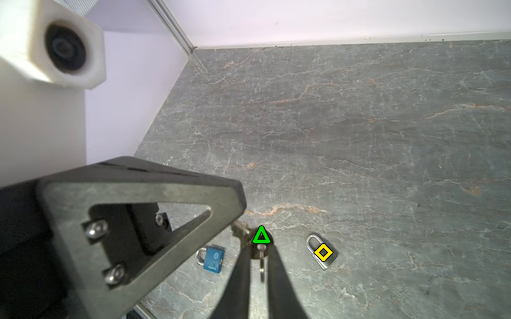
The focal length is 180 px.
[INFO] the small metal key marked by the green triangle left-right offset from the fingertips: 0.3 cm right
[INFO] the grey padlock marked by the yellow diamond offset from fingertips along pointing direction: 13.6 cm
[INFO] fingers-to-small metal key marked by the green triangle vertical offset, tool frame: 0.9 cm up
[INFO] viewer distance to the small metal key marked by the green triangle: 9.5 cm
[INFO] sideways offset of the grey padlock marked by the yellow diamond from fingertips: 11.3 cm right
